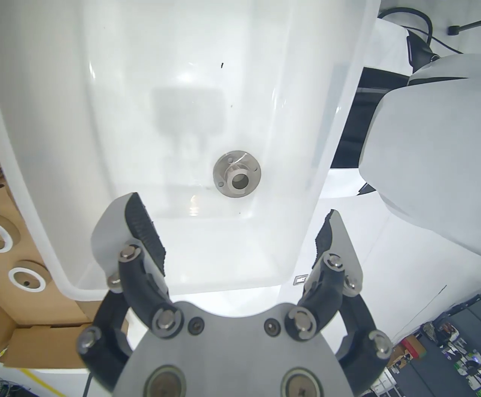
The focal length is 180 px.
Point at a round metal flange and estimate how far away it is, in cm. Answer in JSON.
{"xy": [236, 173], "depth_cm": 19.0}
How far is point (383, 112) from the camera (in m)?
0.253
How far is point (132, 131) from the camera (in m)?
0.172
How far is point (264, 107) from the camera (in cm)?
18.5
